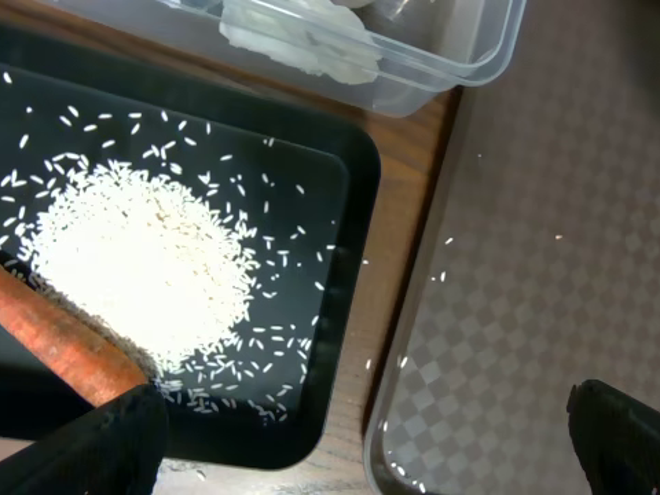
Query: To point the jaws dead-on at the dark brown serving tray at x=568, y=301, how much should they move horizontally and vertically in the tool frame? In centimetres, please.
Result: It's 14.1 cm to the right and 9.7 cm down in the gripper's frame.
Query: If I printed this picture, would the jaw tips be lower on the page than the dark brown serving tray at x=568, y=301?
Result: Yes.
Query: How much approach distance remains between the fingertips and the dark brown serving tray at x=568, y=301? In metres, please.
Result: It's 0.192 m.
